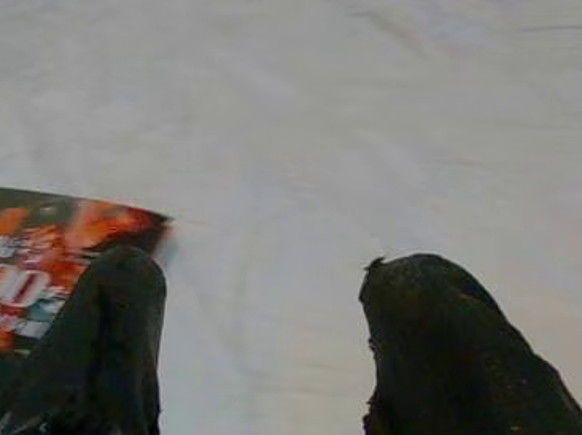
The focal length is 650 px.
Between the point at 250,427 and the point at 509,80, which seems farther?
the point at 509,80

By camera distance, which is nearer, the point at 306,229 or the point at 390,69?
the point at 306,229

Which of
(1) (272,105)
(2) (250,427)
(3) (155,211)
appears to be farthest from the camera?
(1) (272,105)

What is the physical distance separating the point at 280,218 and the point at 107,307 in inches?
12.21

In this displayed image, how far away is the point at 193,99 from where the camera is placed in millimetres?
489

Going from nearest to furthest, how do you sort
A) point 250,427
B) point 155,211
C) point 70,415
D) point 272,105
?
point 70,415, point 250,427, point 155,211, point 272,105

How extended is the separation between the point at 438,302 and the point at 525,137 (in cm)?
40.7

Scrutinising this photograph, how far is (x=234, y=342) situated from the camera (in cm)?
31.6

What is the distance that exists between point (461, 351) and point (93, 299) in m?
0.04

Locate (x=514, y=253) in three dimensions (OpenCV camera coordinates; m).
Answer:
(0.123, 0.020, 0.375)

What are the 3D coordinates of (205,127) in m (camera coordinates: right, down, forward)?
(-0.061, -0.063, 0.459)

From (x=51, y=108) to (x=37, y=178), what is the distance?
0.290ft

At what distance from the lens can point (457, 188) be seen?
41.7cm

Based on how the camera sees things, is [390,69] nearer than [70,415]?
No

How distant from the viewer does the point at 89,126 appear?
456 millimetres

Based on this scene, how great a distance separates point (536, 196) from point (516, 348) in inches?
14.27

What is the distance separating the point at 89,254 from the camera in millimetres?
331

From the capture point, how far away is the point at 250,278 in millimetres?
349

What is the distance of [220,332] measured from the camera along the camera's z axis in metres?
0.32

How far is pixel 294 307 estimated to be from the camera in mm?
335

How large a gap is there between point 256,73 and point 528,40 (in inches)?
9.20

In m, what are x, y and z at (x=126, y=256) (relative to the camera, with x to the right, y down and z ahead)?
(-0.024, 0.006, 0.094)

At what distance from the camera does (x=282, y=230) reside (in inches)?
14.94
